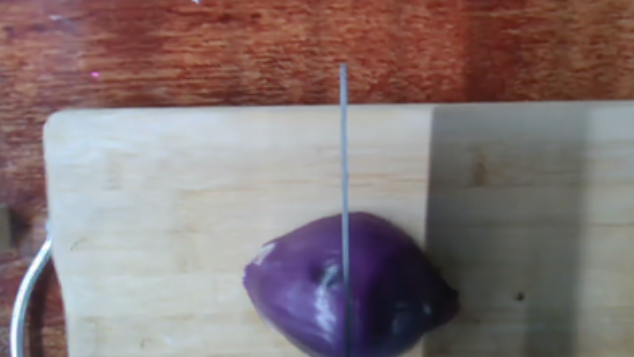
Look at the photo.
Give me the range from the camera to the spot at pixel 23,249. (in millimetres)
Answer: Looks like 372 mm.
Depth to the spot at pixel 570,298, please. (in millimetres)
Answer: Roughly 343 mm.
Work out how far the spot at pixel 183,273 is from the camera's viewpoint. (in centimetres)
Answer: The spot at pixel 183,273 sits about 35.2 cm away.
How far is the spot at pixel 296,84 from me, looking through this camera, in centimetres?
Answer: Estimated at 35.8 cm.
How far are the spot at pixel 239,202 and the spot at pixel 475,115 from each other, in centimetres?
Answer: I'd say 11.9 cm.
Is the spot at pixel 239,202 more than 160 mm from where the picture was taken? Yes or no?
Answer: Yes
